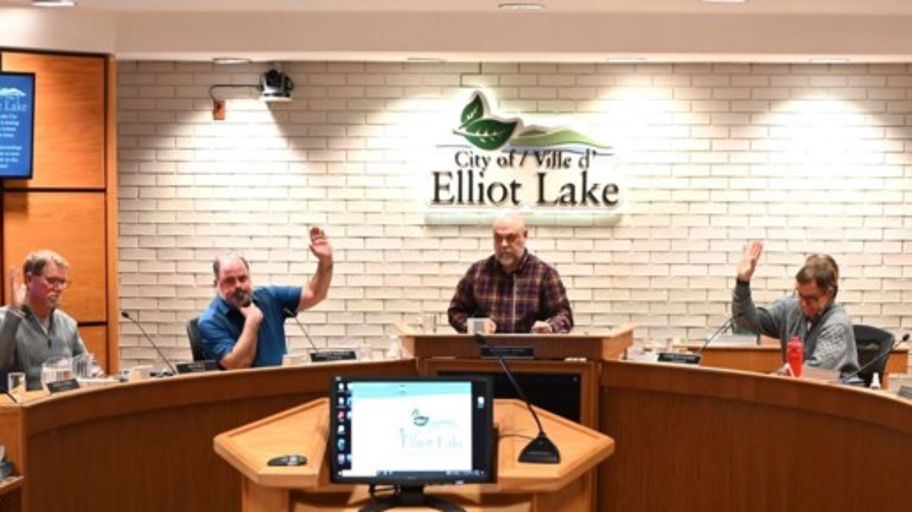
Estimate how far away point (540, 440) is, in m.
4.898
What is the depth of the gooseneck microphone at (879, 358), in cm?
812.9
